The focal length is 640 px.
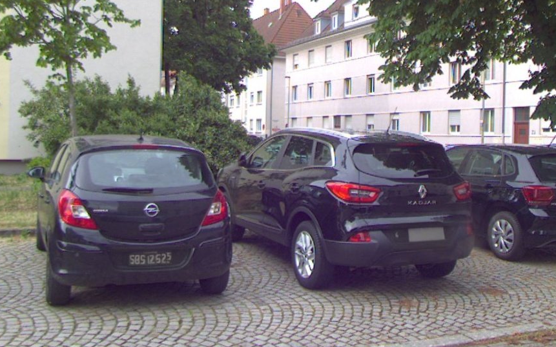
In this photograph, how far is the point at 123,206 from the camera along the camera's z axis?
218 inches

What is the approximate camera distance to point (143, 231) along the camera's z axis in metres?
5.58

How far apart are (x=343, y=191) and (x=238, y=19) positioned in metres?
23.0

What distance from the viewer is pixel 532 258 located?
26.4 ft

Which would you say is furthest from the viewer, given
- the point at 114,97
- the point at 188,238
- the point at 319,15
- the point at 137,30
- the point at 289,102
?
the point at 289,102

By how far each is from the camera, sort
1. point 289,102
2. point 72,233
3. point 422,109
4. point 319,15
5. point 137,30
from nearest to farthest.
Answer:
point 72,233 < point 137,30 < point 422,109 < point 319,15 < point 289,102

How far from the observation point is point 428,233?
6.46 m

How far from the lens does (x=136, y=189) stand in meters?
5.62

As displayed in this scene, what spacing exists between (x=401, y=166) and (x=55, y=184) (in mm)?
3220

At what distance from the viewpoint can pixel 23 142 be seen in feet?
65.6

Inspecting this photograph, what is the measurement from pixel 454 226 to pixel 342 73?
47954 millimetres

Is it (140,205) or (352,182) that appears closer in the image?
(140,205)

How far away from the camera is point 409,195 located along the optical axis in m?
6.30

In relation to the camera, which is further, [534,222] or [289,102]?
[289,102]

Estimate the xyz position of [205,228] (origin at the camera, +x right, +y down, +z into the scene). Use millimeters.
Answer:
(-663, 481, 5881)

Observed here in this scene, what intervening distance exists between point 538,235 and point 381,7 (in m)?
6.39

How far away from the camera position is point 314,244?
638 centimetres

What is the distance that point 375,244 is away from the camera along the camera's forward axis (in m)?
6.09

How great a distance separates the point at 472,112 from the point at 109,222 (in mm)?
35911

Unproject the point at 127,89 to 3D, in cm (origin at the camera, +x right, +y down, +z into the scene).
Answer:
(-443, -238, 1871)

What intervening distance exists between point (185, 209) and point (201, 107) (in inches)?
534

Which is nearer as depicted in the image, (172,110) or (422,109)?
(172,110)

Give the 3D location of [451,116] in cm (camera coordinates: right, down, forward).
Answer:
(1118, -355, 4064)
